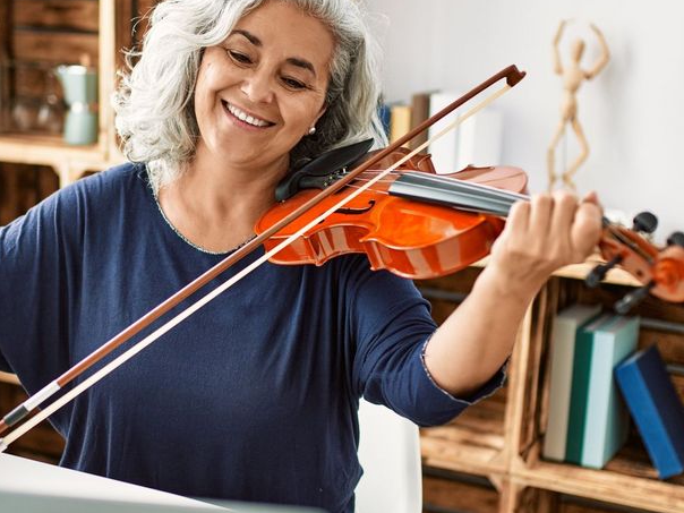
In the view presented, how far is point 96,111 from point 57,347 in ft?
4.02

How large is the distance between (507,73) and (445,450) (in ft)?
3.81

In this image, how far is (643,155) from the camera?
2.50 m

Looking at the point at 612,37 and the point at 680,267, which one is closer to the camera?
the point at 680,267

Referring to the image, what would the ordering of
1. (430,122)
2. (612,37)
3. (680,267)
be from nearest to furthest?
(680,267) < (430,122) < (612,37)

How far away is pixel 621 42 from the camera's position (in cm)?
247

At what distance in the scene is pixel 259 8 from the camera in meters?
1.59

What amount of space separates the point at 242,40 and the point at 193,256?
31cm

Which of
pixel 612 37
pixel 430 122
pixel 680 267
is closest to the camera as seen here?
pixel 680 267

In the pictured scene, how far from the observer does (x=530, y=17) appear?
2.54 meters

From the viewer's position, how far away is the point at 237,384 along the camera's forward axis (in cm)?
157

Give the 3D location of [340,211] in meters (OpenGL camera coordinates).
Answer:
(0.00, 0.06, -1.55)

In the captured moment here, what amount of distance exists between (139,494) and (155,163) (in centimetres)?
56

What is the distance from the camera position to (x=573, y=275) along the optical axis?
2.41 m

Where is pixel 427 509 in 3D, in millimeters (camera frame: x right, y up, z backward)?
(207, -613, -2846)

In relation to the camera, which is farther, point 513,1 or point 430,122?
point 513,1

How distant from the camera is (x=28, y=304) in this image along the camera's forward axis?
5.48ft

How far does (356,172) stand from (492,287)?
13.4 inches

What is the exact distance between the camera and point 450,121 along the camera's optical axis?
2504 mm

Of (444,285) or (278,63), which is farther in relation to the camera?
(444,285)

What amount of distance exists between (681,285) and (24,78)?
7.70 feet

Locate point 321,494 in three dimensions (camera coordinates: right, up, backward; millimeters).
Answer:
(-29, -332, -1625)

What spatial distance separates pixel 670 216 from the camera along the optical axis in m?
2.50
